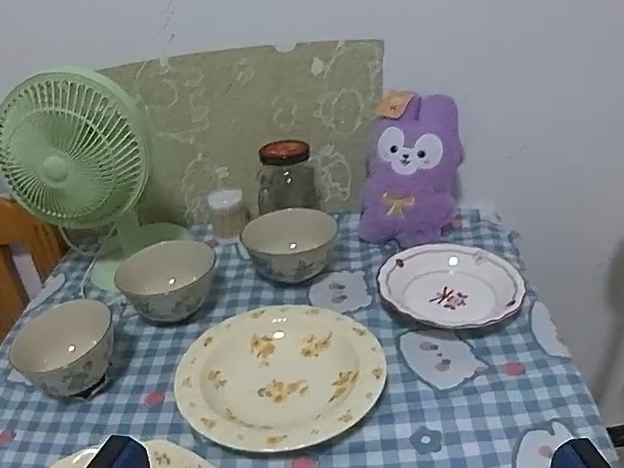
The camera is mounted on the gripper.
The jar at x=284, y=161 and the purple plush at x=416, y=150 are 178 millimeters apart.
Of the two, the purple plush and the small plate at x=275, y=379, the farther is the purple plush.
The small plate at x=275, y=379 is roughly 204 millimeters across.
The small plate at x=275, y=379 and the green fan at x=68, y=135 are 358 millimeters apart.
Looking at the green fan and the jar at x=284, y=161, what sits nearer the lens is the green fan.
